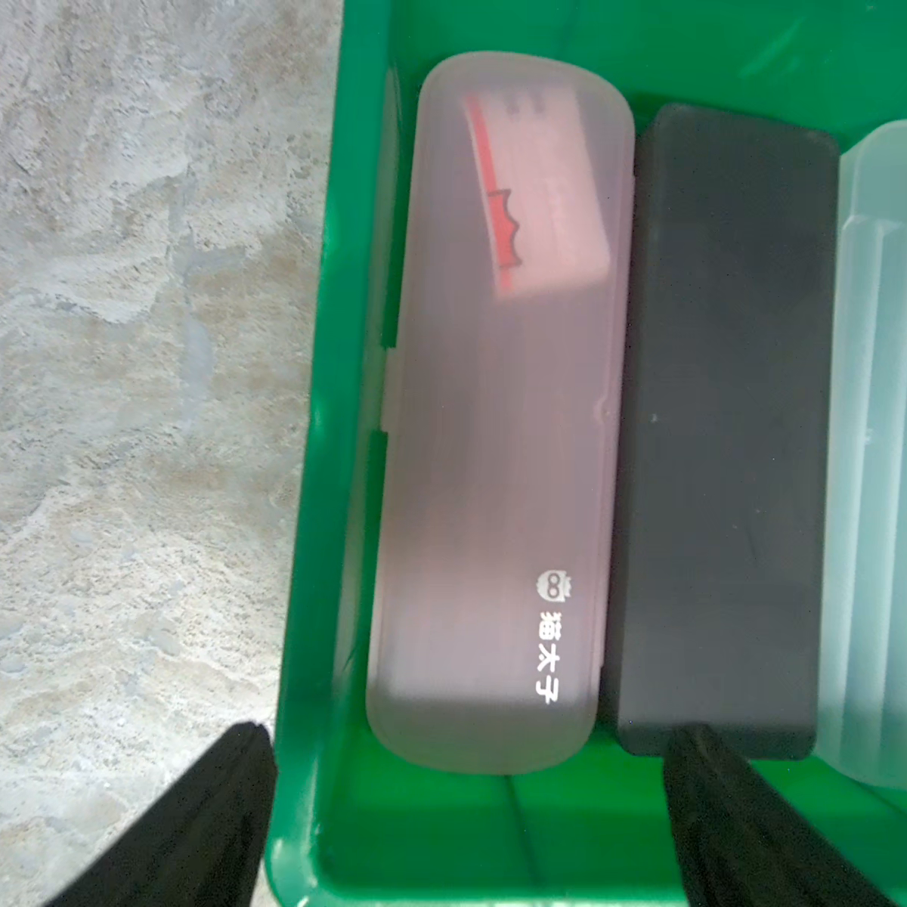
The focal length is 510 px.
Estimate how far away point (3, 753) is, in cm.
16.1
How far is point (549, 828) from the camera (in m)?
0.14
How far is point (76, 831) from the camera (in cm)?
16.2
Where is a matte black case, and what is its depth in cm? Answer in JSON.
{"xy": [713, 644], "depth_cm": 15.8}
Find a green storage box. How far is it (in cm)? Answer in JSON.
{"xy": [904, 54], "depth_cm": 15.3}
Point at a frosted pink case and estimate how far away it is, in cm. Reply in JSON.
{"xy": [501, 391], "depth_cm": 16.0}
